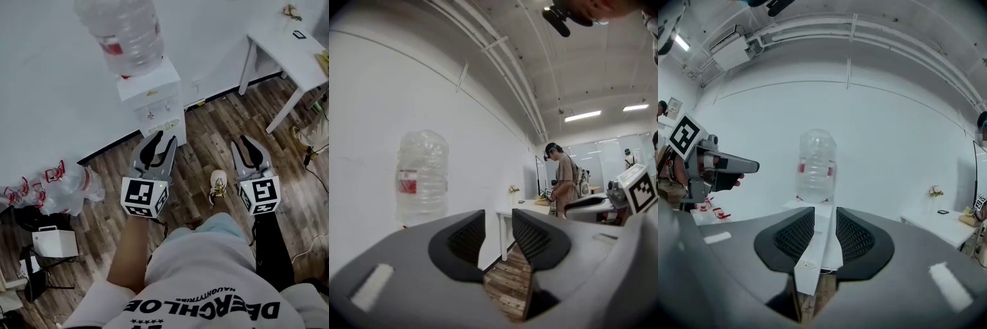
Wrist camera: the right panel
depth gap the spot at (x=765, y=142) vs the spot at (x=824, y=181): 12.5 inches
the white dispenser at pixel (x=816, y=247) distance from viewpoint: 19.5 inches
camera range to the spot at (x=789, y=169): 33.5 inches
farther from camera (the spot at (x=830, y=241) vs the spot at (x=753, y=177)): The spot at (x=753, y=177)
